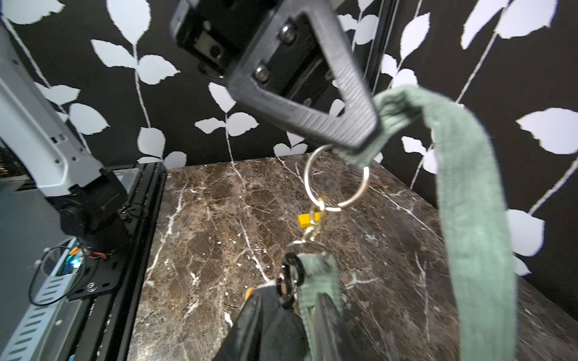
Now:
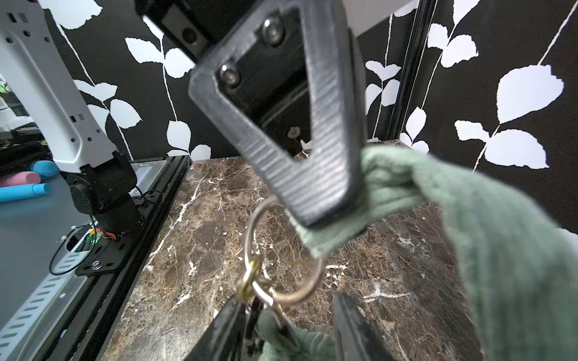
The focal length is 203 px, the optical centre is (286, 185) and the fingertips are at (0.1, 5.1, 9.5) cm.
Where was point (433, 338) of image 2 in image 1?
[395, 309]
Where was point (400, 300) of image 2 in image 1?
[371, 284]
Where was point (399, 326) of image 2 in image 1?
[372, 304]
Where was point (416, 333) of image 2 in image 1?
[383, 307]
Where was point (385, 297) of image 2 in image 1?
[360, 283]
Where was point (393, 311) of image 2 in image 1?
[367, 293]
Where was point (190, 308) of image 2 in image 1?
[201, 315]
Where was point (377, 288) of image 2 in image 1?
[354, 277]
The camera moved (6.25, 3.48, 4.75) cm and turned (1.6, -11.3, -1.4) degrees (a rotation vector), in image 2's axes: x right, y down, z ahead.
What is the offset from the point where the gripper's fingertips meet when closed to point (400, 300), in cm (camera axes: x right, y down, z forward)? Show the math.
Same point in image 1: (371, 284)
Lens distortion: small
Without the rotation = (371, 284) rotated by (-1.6, 11.3, 1.4) degrees = (422, 306)
Shift in x = 422 - 400 = 22 px
Pixels from centre = 422 - 286 = 136 px
Depth = (focal length · move right - pixels from centre · move ahead) / shift = (203 · 6.25 - 136 · 4.75) / 22 = (1268.75 - 646) / 22 = 622.75 / 22 = 28.3 cm
Right of the camera ≈ 16.0 cm
Down from the camera ≈ 14.9 cm
Offset = (right, down, depth) - fingertips = (16.0, 14.9, 28.3) - (0.1, 5.1, 9.5) = (15.9, 9.8, 18.8) cm
Between the fingers? no
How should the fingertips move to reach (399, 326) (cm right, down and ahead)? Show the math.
Same point in image 1: (372, 304)
Lens distortion: small
Without the rotation = (372, 304) rotated by (-1.6, 11.3, 1.4) degrees = (423, 329)
Shift in x = 423 - 399 = 24 px
Pixels from centre = 423 - 286 = 137 px
Depth = (focal length · move right - pixels from centre · move ahead) / shift = (203 · 6.25 - 137 · 4.75) / 24 = (1268.75 - 650.75) / 24 = 618 / 24 = 25.8 cm
Right of the camera ≈ 14.4 cm
Down from the camera ≈ 16.8 cm
Offset = (right, down, depth) - fingertips = (14.4, 16.8, 25.8) - (0.1, 5.1, 9.5) = (14.3, 11.7, 16.3) cm
Between the fingers? no
